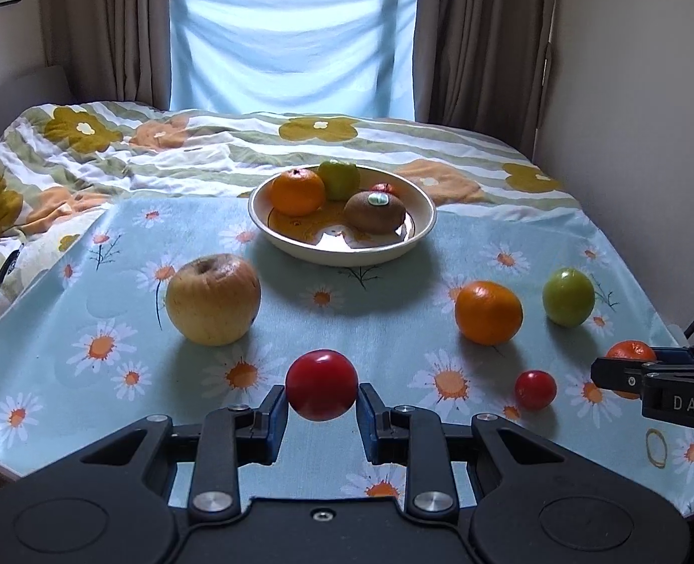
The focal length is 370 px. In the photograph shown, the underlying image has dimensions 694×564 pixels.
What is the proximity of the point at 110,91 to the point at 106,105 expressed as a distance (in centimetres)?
13.7

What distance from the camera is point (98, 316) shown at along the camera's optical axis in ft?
0.954

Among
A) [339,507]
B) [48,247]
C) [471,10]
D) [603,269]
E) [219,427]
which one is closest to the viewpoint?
[339,507]

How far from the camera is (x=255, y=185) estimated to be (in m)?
0.902

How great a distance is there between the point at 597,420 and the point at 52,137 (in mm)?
1495

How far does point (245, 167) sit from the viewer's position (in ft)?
3.212

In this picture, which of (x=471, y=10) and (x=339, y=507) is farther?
(x=471, y=10)

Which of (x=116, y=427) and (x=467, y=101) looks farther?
(x=467, y=101)

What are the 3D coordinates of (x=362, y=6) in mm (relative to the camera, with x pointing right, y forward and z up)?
(89, 1297, 1194)

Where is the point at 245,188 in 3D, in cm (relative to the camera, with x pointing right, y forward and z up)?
(-24.8, 88.6, 23.3)

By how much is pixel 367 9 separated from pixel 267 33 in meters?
0.448

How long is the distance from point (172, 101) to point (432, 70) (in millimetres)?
1214

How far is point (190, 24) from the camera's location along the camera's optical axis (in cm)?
129.3

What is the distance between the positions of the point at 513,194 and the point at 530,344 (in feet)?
2.495

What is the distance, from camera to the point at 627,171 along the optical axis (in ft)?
2.785

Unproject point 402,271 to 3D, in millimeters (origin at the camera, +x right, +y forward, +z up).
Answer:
(55, 365, 11)

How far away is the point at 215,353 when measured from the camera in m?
0.273

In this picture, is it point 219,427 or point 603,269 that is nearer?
point 219,427

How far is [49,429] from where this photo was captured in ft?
0.649

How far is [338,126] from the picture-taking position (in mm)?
1184

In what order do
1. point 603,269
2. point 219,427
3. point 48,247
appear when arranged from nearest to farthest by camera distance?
point 219,427 < point 603,269 < point 48,247

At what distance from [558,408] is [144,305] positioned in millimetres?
367

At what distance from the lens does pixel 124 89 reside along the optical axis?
4.313 ft
